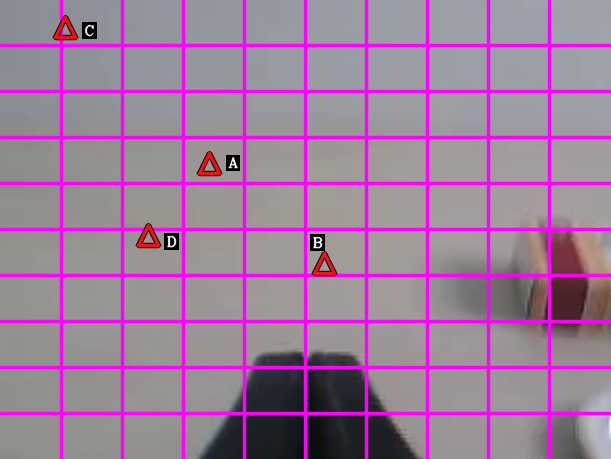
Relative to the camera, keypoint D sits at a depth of 21.7 in.
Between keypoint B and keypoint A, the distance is 6.1 in.
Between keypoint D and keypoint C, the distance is 7.7 in.
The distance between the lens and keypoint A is 25.4 in.
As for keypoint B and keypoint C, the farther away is keypoint C.
